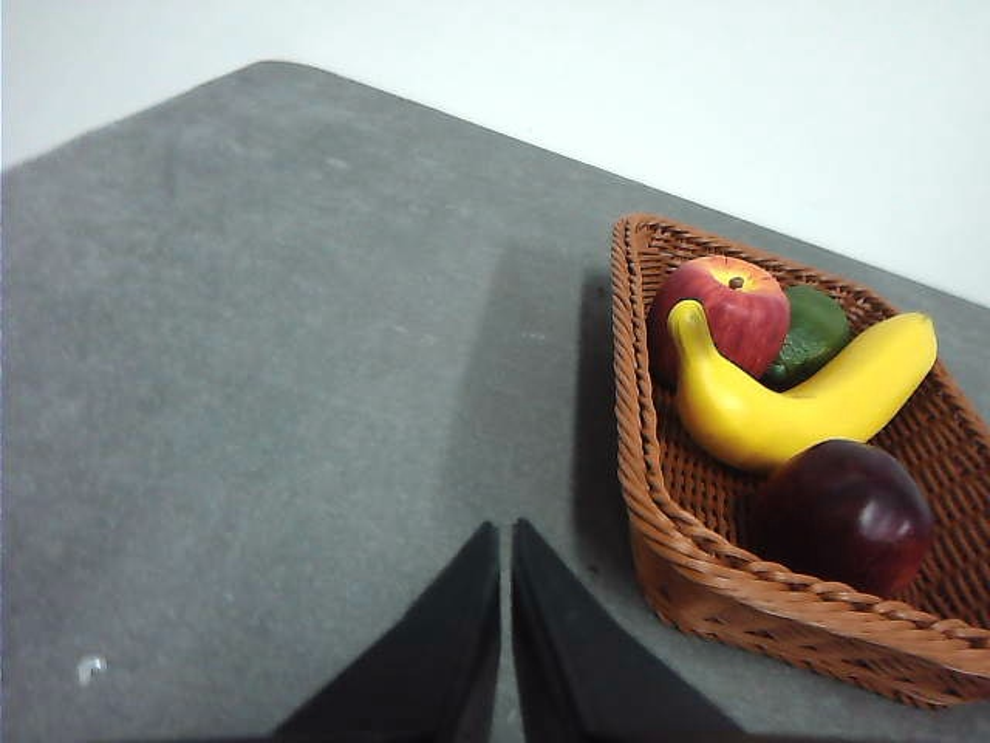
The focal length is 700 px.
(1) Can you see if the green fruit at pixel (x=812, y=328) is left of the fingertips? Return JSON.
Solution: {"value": false}
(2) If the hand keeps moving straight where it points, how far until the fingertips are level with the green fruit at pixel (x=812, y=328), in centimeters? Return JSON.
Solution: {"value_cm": 26.7}
